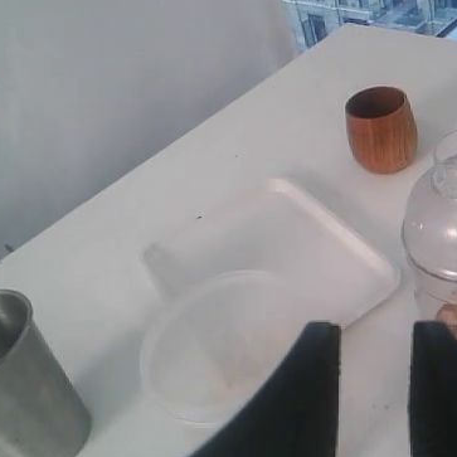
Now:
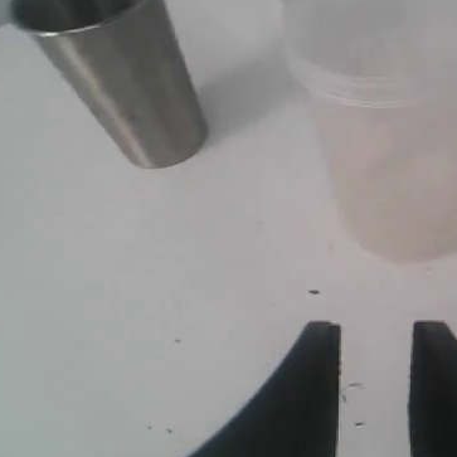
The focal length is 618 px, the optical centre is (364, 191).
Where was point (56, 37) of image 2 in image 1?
out of view
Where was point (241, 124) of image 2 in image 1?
[126, 402]
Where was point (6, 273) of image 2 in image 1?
out of view
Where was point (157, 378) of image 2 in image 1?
out of view
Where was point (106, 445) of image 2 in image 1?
out of view
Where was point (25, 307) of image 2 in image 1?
out of view
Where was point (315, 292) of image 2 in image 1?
out of view
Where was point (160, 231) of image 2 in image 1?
out of view
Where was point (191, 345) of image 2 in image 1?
out of view
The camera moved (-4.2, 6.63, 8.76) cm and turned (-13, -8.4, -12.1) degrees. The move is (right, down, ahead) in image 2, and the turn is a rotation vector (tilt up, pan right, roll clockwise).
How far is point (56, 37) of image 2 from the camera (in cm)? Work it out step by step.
Same point in image 1: out of view, so can't triangulate
Estimated depth ≈ 34.1 cm
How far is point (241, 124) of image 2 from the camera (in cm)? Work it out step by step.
Same point in image 1: (126, 402)
Lens distortion: small
Without the rotation = (126, 402) rotated by (13, 8.4, 12.1) degrees = (211, 209)
Shift in y = 209 − 124 = 85 px
Pixels from centre = 209 − 191 = 18 px
Depth = (focal length × move down − pixels from centre × move ahead) ÷ shift = (618 × 6.63 − 18 × 8.76) ÷ 85 = (4097.34 − 157.68) ÷ 85 = 3939.66 ÷ 85 = 46.3 cm
